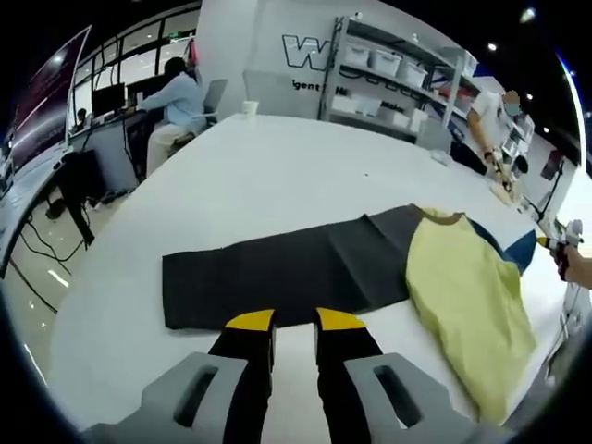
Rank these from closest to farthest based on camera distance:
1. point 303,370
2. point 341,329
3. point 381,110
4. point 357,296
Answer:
1. point 341,329
2. point 303,370
3. point 357,296
4. point 381,110

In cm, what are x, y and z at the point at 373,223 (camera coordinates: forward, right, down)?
(28.7, 11.3, 0.3)

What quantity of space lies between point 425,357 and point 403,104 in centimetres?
304.6

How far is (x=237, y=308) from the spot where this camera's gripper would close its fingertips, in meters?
0.074

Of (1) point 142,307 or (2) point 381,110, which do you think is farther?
(2) point 381,110

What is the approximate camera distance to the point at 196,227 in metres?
0.237

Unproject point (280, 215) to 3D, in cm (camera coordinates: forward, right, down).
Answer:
(27.8, -2.7, -0.8)

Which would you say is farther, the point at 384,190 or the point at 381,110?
the point at 381,110

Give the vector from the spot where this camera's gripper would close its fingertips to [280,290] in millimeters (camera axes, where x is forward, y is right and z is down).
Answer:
(62, -17, 18)

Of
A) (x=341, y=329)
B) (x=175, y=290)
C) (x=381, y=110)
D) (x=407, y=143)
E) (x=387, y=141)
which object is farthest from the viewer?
(x=381, y=110)

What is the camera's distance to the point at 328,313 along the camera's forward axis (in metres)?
0.100

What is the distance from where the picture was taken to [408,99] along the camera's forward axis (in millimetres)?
2102

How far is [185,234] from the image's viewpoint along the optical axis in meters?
0.224

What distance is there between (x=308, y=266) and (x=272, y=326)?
0.128 meters

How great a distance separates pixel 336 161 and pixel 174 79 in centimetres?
172.2

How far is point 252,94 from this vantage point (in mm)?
870

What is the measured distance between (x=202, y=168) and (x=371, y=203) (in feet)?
1.125

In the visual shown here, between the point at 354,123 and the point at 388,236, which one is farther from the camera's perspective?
the point at 354,123

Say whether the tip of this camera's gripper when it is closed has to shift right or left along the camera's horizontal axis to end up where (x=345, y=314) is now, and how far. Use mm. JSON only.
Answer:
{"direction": "right", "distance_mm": 28}

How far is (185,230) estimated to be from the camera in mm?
228

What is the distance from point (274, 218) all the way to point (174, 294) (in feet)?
0.541

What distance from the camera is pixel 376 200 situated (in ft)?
1.164

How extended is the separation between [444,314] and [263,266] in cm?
22.8

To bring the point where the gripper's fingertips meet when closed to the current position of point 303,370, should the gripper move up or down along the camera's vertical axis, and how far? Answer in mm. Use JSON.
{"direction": "down", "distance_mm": 74}

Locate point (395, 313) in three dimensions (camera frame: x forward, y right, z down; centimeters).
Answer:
(18.0, 10.4, 10.0)

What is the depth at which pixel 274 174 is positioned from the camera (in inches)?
14.63

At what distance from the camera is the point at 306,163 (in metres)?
0.434
